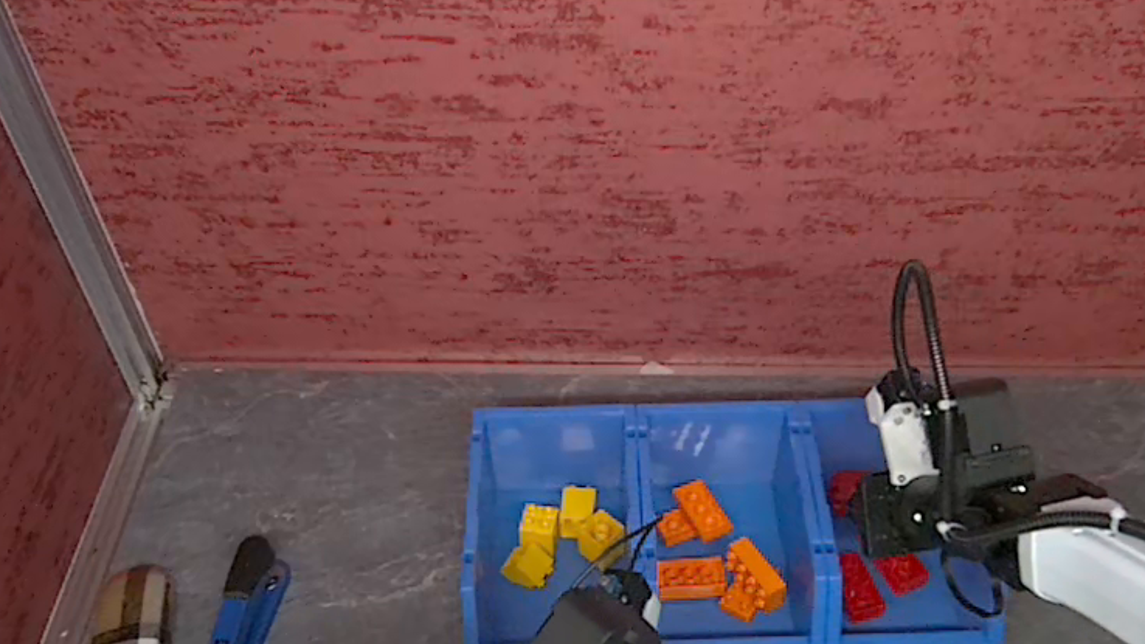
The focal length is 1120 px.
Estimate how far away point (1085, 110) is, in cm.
102.0
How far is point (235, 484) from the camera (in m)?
1.145
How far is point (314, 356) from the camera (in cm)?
127.7
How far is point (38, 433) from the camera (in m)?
1.074
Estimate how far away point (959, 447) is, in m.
0.785
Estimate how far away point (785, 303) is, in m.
1.195
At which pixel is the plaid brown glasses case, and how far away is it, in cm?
(132, 615), 100.1 cm
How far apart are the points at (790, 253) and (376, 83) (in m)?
0.433
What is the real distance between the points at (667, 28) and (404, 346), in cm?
48.1
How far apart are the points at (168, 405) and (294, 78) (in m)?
0.419
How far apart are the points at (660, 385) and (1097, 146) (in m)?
0.489
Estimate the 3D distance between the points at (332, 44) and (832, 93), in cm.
43.9
